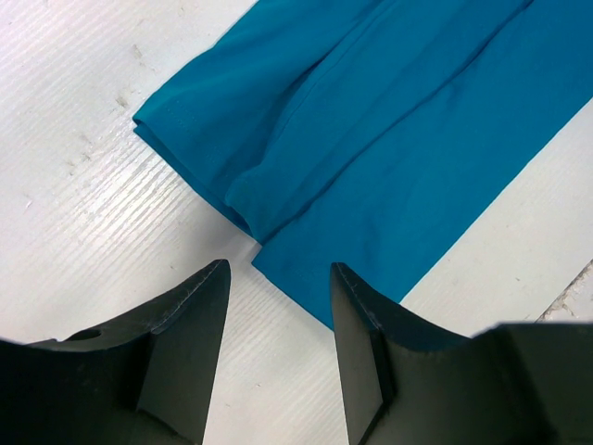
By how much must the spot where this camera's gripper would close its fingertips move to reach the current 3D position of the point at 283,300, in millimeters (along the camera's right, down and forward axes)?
(-1, 32, 97)

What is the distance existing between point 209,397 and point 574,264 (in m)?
0.312

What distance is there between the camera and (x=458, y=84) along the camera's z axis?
242 mm

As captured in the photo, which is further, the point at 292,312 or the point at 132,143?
the point at 292,312

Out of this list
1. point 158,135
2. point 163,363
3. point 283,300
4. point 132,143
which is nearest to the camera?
point 163,363

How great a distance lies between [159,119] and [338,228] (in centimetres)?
12.6

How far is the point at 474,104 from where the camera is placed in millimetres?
246

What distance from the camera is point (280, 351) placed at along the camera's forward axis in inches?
9.87

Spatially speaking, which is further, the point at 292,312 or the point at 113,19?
the point at 292,312

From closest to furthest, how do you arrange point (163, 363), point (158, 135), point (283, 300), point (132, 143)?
point (163, 363), point (158, 135), point (132, 143), point (283, 300)

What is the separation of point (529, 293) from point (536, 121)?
0.133m

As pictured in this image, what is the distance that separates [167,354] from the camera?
0.257 feet

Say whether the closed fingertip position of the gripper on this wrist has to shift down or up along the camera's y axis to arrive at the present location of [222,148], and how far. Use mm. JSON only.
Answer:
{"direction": "up", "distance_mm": 64}

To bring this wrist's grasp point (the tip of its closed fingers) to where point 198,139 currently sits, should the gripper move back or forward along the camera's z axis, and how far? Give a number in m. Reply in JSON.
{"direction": "forward", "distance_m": 0.054}

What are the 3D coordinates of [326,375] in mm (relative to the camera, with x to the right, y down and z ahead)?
(24, 107, 261)

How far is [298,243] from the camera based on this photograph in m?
0.236

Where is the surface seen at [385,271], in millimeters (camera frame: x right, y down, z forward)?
(64, 29, 248)

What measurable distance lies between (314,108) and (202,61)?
0.228 ft

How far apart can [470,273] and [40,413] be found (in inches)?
11.15

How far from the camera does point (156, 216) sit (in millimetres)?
221

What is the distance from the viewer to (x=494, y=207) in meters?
0.269

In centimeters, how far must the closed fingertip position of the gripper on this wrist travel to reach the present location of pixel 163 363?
7.8

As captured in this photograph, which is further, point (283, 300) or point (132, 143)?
point (283, 300)

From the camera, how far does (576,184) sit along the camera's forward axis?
0.923 feet

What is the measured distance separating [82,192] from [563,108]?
33.6 cm

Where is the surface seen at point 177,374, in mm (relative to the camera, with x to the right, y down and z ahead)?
(-27, 34, 85)

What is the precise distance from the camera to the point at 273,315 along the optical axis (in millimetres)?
246
